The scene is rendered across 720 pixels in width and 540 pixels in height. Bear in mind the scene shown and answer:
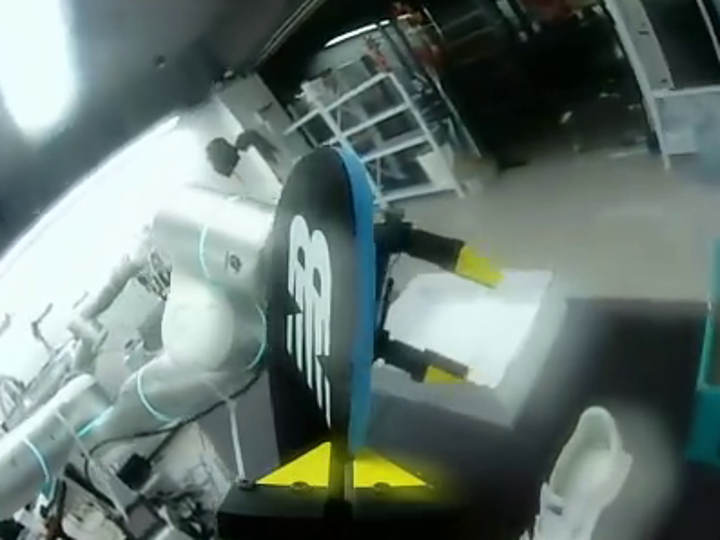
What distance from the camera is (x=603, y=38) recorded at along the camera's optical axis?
2.755 meters

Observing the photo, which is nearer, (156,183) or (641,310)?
(641,310)

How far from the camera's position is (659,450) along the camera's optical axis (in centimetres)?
35.9

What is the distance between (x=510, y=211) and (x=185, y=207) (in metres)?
2.877

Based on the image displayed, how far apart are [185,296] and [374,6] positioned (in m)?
4.790

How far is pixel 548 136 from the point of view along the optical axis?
3673 millimetres

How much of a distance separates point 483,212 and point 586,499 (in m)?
3.018

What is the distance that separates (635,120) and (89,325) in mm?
4268

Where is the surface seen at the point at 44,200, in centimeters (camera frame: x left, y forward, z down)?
(367.4, 332.2, -92.4)

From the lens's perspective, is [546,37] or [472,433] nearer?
[472,433]

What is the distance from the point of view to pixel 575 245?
2058mm

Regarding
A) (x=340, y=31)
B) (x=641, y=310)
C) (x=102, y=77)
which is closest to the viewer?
(x=641, y=310)

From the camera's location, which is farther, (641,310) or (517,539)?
(641,310)

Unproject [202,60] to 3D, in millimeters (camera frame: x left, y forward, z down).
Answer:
(2128, 4415, -2949)

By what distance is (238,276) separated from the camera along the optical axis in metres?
0.355

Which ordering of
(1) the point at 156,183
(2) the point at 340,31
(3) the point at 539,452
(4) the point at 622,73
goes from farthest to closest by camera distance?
(2) the point at 340,31 > (1) the point at 156,183 > (4) the point at 622,73 > (3) the point at 539,452

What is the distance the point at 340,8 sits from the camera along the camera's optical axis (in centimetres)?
400.9

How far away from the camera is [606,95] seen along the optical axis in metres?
3.160

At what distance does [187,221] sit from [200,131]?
485.0cm

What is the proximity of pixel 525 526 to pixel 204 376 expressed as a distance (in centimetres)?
45.6

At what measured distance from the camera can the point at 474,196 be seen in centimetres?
349.2

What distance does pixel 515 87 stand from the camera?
415.7cm

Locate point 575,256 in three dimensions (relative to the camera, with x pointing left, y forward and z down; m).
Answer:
(-1.263, 1.993, -0.102)
